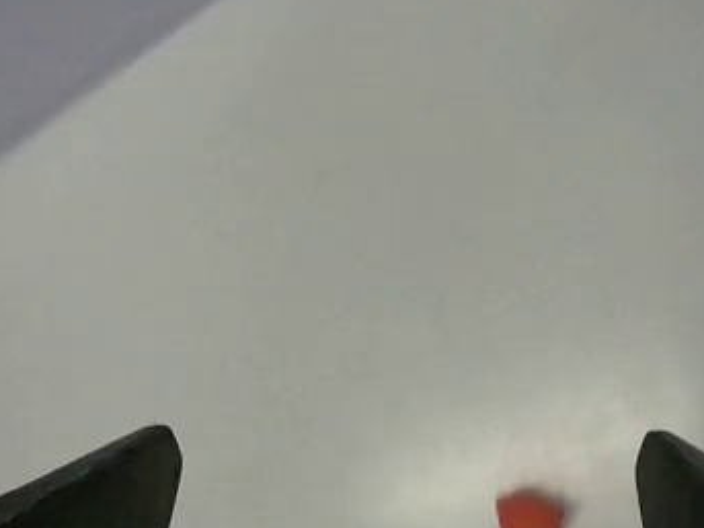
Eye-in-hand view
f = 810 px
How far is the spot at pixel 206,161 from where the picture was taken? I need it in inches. About 21.6 in from the camera.
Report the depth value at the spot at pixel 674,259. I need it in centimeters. It's 38.0 cm away.
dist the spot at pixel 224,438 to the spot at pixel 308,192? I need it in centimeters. approx 16.6 cm
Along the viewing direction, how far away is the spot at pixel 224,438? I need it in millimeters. It's about 519 mm away.
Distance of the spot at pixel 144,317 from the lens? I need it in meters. That's 0.565 m.
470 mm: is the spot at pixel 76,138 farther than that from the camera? yep
